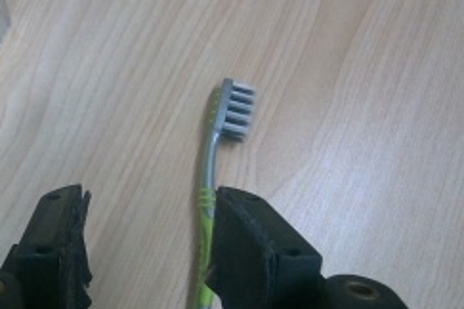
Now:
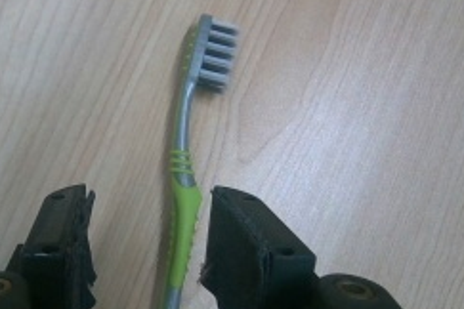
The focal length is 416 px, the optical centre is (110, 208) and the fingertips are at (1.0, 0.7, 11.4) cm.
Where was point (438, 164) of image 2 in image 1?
[433, 205]
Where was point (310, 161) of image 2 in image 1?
[320, 200]
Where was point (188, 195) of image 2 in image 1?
[211, 224]
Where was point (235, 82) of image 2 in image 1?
[253, 134]
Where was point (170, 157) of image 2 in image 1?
[199, 194]
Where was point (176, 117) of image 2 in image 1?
[204, 161]
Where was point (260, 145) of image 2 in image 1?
[276, 187]
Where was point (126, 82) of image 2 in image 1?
[161, 133]
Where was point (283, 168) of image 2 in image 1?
[297, 206]
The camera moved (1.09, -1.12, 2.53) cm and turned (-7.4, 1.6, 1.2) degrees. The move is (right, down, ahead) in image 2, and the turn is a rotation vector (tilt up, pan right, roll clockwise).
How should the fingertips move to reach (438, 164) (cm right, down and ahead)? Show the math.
In image 1: (433, 205)
Lens distortion: small
Corrected for the turn = (433, 205) rotated by (7.4, -1.6, -1.2) degrees = (417, 145)
Shift in x = 417 - 438 = -21 px
Pixels from centre = 417 - 110 = 307 px
Depth = (focal length * move right - pixels from centre * move ahead) / shift = (416 * 1.09 - 307 * 2.53) / (-21) = (453.44 - 776.71) / (-21) = -323.27 / (-21) = 15.4 cm
Right of the camera ~ 12.3 cm
Down from the camera ~ -1.6 cm
Offset = (right, down, depth) - fingertips = (12.3, -1.6, 15.4) - (1.0, 0.7, 11.4) = (11.3, -2.3, 4.0) cm
Would closing now pinch that exact spot? no
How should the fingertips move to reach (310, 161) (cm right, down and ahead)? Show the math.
In image 1: (320, 200)
Lens distortion: small
Corrected for the turn = (320, 200) rotated by (7.4, -1.6, -1.2) degrees = (307, 142)
Shift in y = 142 - 161 = -19 px
Pixels from centre = 142 - 208 = -66 px
Depth = (focal length * move down - pixels from centre * move ahead) / shift = (416 * (-1.12) - (-66) * 2.53) / (-19) = (-465.92 - (-166.98)) / (-19) = -298.94 / (-19) = 15.7 cm
Right of the camera = (x - centre x) * depth / focal length = (310 - 110) * 15.7 / 416 = 7.5 cm
Down from the camera = (y - centre y) * depth / focal length = (161 - 208) * 15.7 / 416 = -1.8 cm
Offset = (right, down, depth) - fingertips = (7.5, -1.8, 15.7) - (1.0, 0.7, 11.4) = (6.5, -2.5, 4.3) cm
Would closing now pinch that exact spot? no
